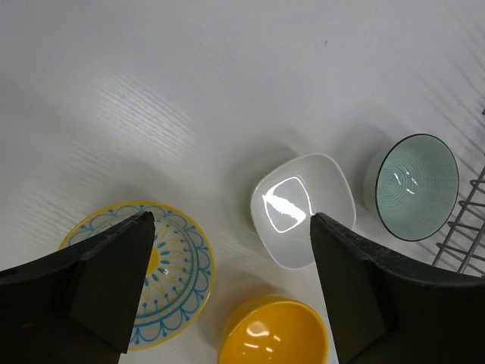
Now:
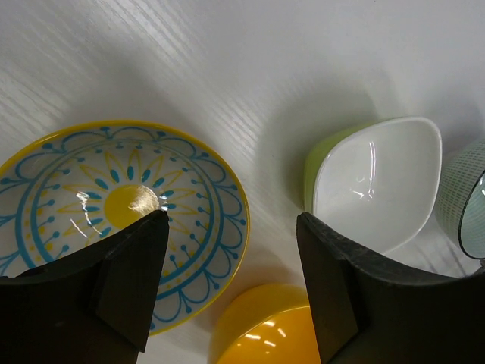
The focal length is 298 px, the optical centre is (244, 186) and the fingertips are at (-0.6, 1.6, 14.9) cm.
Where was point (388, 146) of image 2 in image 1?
[306, 176]
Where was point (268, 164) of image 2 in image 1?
[228, 209]
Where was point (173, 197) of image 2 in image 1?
[166, 246]
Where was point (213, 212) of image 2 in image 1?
[191, 249]
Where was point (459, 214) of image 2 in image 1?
[377, 212]
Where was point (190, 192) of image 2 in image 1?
[176, 240]
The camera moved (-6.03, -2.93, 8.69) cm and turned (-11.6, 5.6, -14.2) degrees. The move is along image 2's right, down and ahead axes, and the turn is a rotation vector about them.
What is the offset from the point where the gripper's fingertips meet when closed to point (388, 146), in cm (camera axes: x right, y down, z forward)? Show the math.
Match in image 1: (306, 176)
Lens distortion: small
Without the rotation = (306, 176) rotated by (11.6, -5.6, 14.2) degrees = (285, 128)
Parallax in x = 285 - 388 = -103 px
Pixels from centre = 285 - 244 = 41 px
Depth = (focal length × move right - pixels from centre × move ahead) / parallax = (298 × (-6.03) - 41 × 8.69) / (-103) = (-1796.94 - 356.29) / (-103) = -2153.23 / (-103) = 20.9 cm
Right of the camera = (x - centre x) × depth / focal length = (388 - 244) × 20.9 / 298 = 10.1 cm
Down from the camera = (y - centre y) × depth / focal length = (146 - 186) × 20.9 / 298 = -2.8 cm
Offset = (right, down, depth) - fingertips = (10.1, -2.8, 20.9) - (-0.6, 1.6, 14.9) = (10.7, -4.4, 6.0) cm
Between the fingers? no
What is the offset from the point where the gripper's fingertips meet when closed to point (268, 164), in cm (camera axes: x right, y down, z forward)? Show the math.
Match in image 1: (228, 209)
Lens distortion: small
Without the rotation = (228, 209) rotated by (11.6, -5.6, 14.2) degrees = (201, 141)
Parallax in x = 201 - 268 = -67 px
Pixels from centre = 201 - 244 = -43 px
Depth = (focal length × move right - pixels from centre × move ahead) / parallax = (298 × (-6.03) - (-43) × 8.69) / (-67) = (-1796.94 - (-373.67)) / (-67) = -1423.27 / (-67) = 21.2 cm
Right of the camera = (x - centre x) × depth / focal length = (268 - 244) × 21.2 / 298 = 1.7 cm
Down from the camera = (y - centre y) × depth / focal length = (164 - 186) × 21.2 / 298 = -1.6 cm
Offset = (right, down, depth) - fingertips = (1.7, -1.6, 21.2) - (-0.6, 1.6, 14.9) = (2.3, -3.2, 6.3) cm
Between the fingers? no
